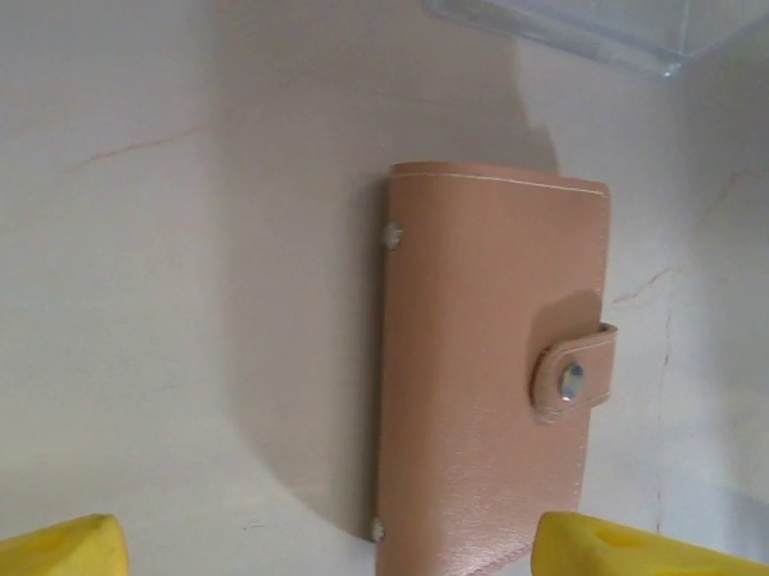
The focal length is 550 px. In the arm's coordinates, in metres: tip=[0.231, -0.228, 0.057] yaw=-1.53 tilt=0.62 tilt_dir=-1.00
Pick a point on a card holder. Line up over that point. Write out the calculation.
Card holder: at (488, 380)
Going straight down, the gripper lands at: (238, 467)
Error right in the picture ≈ 0.056 m
Error up in the picture ≈ 0.018 m
Picture right, in the arm's axes = (cos(yaw), sin(yaw)) = (cos(-1.53), sin(-1.53)) = (0.041, -0.999)
Picture up, in the arm's axes = (-sin(yaw), cos(yaw)) = (0.999, 0.041)
Move = error right × picture right + error up × picture up = 0.056 × (0.041, -0.999) + 0.018 × (0.999, 0.041) = (0.020, -0.055) m
New position = tip + move = (0.231, -0.228) + (0.020, -0.055) = (0.251, -0.283) m
Length of the move = √(0.020² + (-0.055)²) = 0.059 m
Lined up already (within 0.02 m)? 0.059 ≥ 0.02, so no
